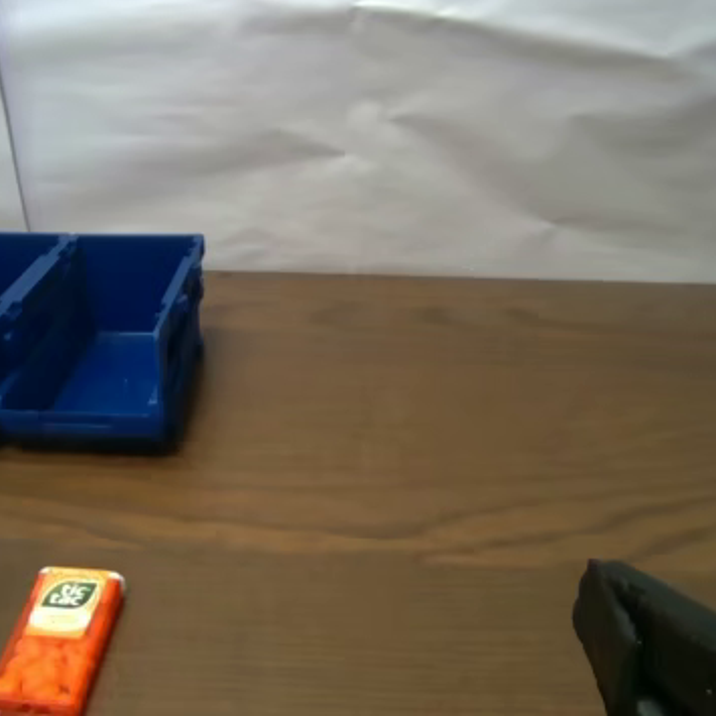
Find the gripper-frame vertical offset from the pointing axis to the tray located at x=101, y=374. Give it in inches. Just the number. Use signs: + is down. 5.9
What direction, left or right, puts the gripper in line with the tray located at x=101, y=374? left
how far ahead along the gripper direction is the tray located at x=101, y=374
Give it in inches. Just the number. 12.6
